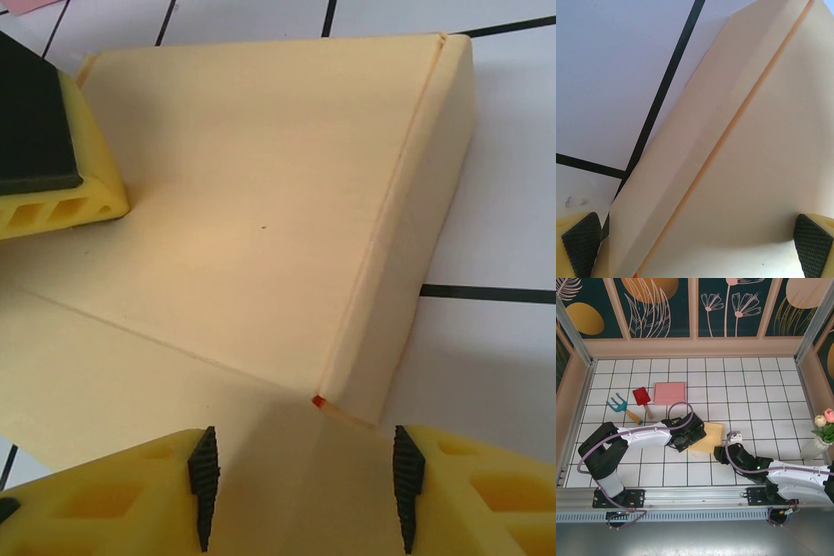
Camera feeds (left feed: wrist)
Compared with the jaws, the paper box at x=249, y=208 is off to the left.
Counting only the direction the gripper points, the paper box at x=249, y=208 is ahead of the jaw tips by 5.3 cm.
